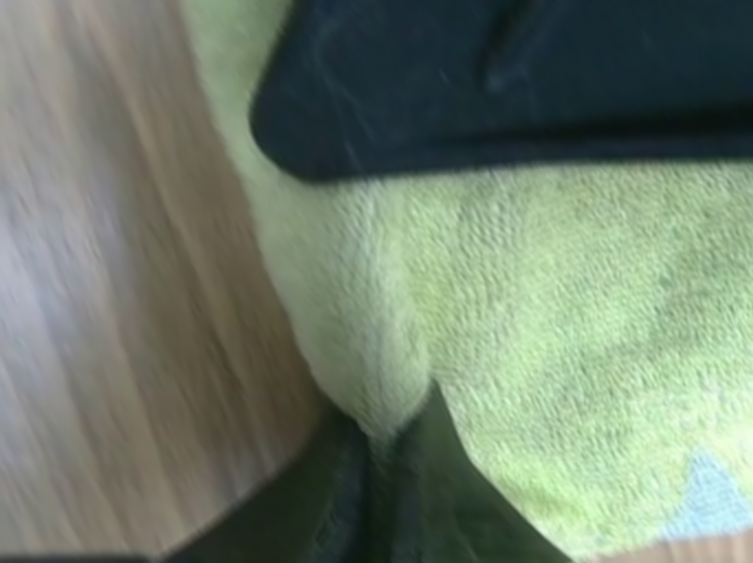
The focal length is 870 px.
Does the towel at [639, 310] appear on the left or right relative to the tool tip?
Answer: From what I can see, right.
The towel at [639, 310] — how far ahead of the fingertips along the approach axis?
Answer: Something like 0.4 in.
